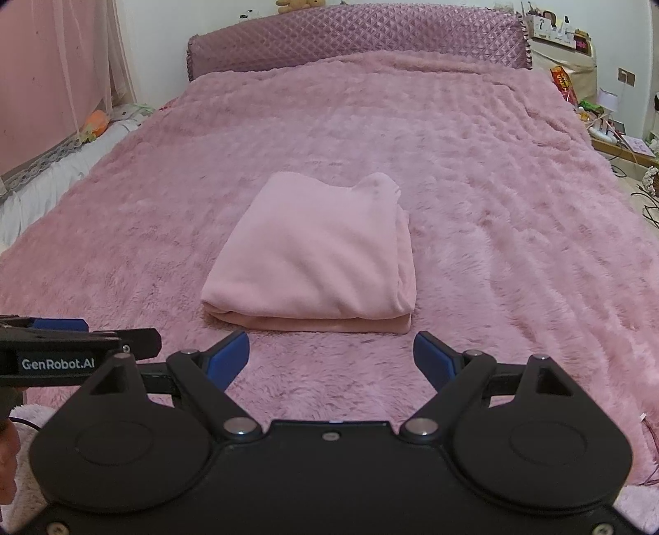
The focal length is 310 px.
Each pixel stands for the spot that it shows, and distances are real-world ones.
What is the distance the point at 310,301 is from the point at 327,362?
6.2 centimetres

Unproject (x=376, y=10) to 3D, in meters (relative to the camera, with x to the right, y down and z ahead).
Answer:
(0.212, -1.312, 1.103)

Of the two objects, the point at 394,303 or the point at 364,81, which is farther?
the point at 364,81

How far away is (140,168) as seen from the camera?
74.6 cm

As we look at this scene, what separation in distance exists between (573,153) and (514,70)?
78.3 cm

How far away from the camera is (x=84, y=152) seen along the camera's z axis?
2.945 feet

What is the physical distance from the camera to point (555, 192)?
51.4 cm

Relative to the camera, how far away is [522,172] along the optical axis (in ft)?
1.93

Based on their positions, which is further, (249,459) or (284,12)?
(284,12)

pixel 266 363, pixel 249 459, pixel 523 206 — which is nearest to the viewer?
pixel 249 459

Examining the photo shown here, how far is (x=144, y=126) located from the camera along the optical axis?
98.7cm

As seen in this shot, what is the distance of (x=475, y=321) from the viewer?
30.4 centimetres

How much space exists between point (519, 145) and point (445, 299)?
0.67 metres

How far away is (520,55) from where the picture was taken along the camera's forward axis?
1091 millimetres

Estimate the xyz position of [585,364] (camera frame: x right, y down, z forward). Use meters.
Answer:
(0.281, 0.105, 0.243)

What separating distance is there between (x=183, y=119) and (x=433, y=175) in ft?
3.25

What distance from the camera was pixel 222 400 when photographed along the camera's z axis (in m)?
0.07
